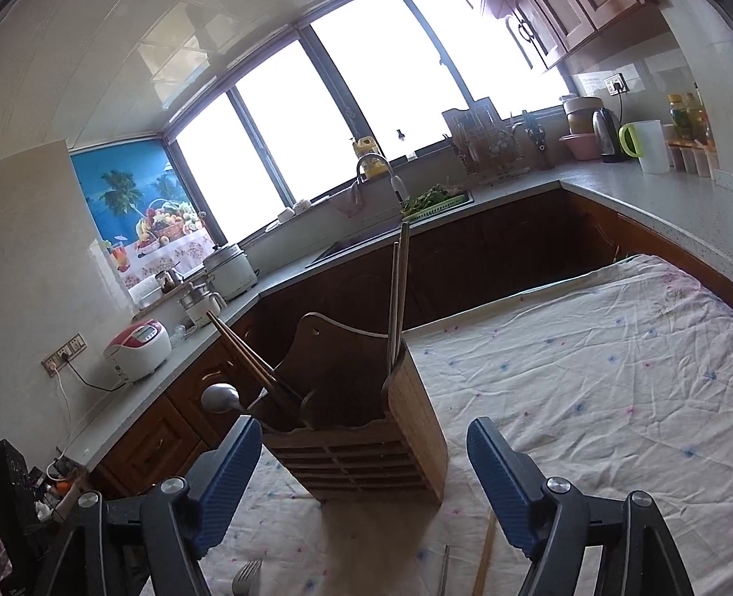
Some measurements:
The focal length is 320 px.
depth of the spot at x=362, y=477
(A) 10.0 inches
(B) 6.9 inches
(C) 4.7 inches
A

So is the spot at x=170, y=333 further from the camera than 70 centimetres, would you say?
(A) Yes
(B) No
A

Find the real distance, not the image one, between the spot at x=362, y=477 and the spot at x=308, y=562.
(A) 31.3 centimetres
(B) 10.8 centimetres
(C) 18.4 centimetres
B

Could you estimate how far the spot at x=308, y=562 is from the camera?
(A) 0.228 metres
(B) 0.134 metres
A

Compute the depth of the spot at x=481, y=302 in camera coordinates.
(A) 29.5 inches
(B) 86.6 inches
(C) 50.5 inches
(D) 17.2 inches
C

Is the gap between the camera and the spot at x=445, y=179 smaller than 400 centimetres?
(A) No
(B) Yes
B

